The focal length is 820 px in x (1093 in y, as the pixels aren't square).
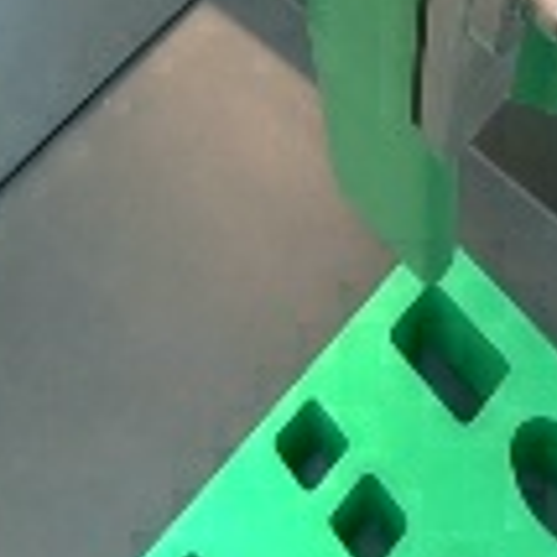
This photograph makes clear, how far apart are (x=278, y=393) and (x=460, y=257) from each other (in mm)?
114

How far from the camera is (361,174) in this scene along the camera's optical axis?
0.593ft

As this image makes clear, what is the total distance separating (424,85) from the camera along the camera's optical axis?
0.130 metres

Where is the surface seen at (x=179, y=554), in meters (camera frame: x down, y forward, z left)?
(0.091, 0.371, 0.043)

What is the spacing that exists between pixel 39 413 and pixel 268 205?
0.520 ft

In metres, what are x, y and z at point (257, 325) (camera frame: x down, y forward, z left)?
(0.019, 0.466, 0.011)

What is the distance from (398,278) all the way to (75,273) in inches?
7.78

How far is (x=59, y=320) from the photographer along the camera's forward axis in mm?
480

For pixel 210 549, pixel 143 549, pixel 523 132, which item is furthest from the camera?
pixel 523 132

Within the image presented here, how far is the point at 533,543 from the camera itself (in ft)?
1.167

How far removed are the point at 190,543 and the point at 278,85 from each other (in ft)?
0.816

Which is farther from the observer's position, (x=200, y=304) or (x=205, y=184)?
(x=205, y=184)

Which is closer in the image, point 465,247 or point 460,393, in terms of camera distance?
point 460,393

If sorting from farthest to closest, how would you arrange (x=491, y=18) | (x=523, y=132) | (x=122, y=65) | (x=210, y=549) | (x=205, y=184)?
(x=122, y=65)
(x=205, y=184)
(x=523, y=132)
(x=210, y=549)
(x=491, y=18)

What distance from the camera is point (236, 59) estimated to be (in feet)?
1.792

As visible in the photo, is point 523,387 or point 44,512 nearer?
point 523,387

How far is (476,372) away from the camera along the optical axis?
0.423 meters

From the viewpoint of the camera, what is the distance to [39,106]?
1.723 feet

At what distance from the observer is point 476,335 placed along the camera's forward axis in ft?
1.325

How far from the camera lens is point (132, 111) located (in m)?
0.535

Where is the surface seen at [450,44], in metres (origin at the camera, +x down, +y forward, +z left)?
(-0.026, 0.118, -0.026)

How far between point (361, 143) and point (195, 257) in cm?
32.5

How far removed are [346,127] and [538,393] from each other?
0.806 ft
